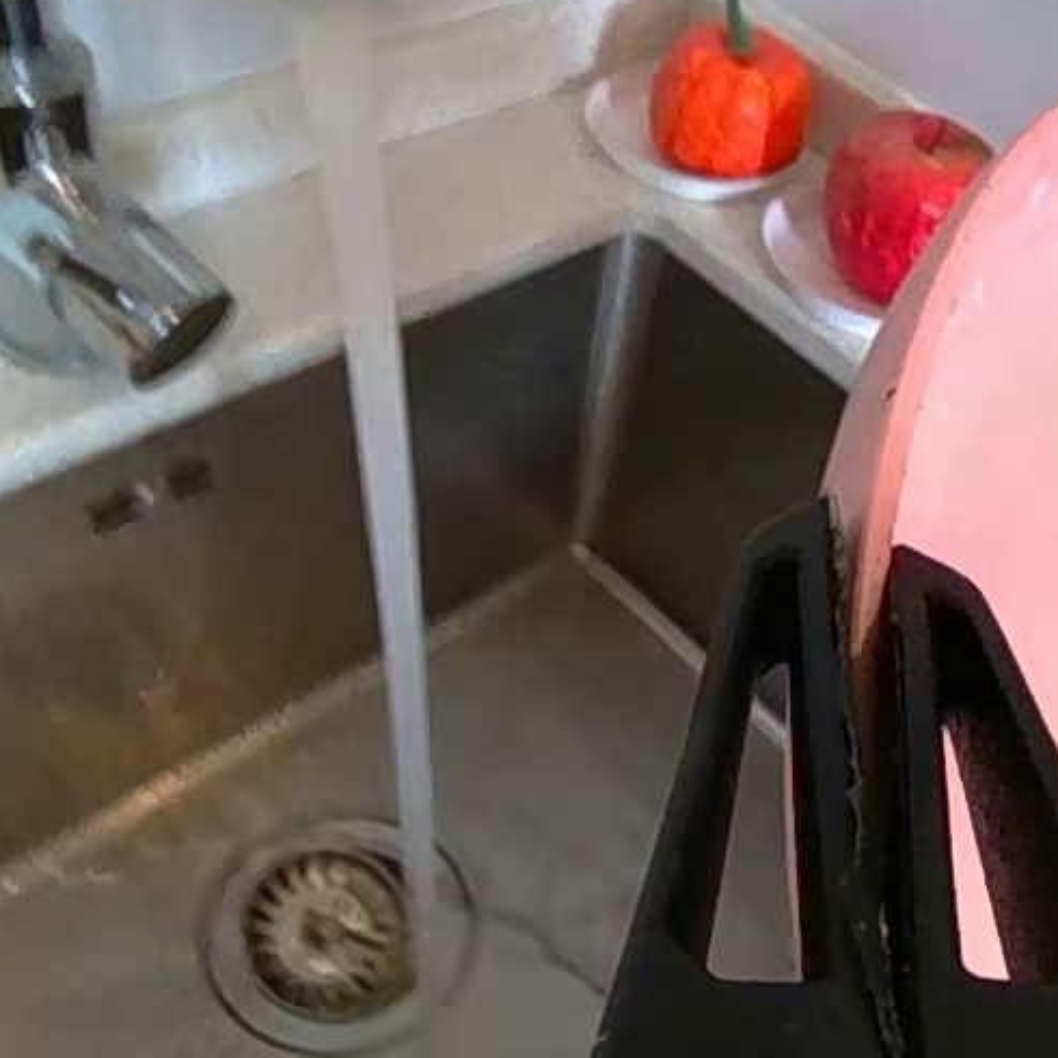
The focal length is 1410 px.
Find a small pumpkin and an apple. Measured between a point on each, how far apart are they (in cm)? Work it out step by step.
Small pumpkin: pixel (730, 93), depth: about 63.7 cm
Apple: pixel (912, 158), depth: about 58.5 cm
Gap in the image plane: about 8.8 cm
Depth gap = 63.7 - 58.5 = 5.2 cm
Total distance = sqrt(gap in the image plane^2 + depth gap^2) = sqrt(8.8^2 + 5.2^2) = 10.2 cm
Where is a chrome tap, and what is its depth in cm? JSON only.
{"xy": [106, 303], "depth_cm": 43.4}
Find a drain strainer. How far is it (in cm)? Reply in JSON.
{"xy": [327, 979], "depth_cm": 64.8}
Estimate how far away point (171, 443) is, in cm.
54.3
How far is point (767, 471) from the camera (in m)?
0.68
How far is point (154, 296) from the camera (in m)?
0.44
